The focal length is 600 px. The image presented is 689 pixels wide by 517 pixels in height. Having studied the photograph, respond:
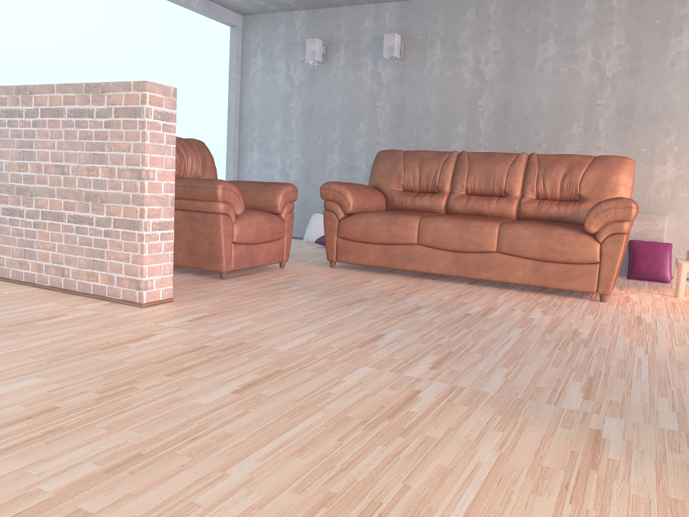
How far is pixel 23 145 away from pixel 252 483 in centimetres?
264

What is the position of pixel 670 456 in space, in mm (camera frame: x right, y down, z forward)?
(830, 503, 1519)

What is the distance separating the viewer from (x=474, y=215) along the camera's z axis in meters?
4.49

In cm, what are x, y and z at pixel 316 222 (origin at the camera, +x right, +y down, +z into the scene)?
(-29, -38, 626)

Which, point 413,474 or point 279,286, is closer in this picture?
point 413,474

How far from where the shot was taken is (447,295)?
3.64 m

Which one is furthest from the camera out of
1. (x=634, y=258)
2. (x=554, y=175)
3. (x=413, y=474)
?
(x=634, y=258)

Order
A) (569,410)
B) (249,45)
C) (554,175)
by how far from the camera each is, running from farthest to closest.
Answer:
1. (249,45)
2. (554,175)
3. (569,410)

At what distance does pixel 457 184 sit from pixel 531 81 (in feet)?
4.81

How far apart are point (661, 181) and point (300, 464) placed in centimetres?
474

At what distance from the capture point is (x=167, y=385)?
1822 millimetres

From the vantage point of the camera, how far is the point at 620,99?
5126 mm

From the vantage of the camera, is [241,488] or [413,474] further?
[413,474]

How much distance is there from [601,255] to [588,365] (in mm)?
1595

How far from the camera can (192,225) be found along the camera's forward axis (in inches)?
148

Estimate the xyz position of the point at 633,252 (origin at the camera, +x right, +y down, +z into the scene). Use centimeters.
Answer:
(238, -5, 491)

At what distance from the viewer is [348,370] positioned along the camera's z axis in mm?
2068

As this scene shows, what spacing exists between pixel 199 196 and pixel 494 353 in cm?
209

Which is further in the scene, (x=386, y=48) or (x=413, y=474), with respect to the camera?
(x=386, y=48)

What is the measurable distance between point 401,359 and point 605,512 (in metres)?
1.07

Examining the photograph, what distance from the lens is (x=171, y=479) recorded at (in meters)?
1.26

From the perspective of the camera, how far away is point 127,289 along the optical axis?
2.89 metres

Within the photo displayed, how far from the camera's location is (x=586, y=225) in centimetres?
370
